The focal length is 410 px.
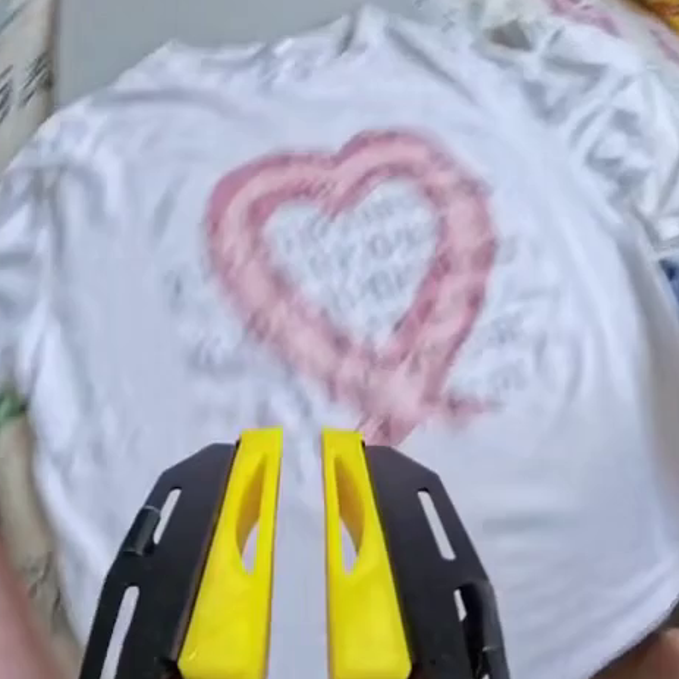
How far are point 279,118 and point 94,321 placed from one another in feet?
0.924

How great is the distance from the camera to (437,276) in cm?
38.6

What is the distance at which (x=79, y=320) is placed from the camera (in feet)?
1.105

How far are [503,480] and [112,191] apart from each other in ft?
1.544

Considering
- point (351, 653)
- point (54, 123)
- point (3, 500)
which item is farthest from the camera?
point (54, 123)

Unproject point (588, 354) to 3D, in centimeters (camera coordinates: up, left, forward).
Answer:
(-0.5, -25.8, 38.9)

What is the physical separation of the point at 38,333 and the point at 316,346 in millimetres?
263

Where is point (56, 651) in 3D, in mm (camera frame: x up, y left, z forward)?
(-308, 291, 274)

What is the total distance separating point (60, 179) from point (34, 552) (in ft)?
1.268

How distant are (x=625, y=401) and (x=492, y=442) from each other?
0.176m

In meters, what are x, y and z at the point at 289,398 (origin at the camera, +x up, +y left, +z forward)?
(-0.048, 0.041, 0.339)

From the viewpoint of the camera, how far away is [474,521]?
1.083 ft

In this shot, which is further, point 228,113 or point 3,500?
point 228,113

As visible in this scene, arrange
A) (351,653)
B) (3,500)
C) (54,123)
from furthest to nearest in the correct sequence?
(54,123), (3,500), (351,653)

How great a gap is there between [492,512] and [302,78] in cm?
49.6

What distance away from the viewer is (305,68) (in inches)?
17.31

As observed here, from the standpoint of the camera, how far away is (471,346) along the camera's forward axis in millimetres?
372

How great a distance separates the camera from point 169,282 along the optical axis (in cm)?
35.5

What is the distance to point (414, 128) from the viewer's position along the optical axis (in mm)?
431

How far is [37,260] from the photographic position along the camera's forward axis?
35.1cm

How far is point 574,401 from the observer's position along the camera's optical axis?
0.373m

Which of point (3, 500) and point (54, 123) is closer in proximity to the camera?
point (3, 500)
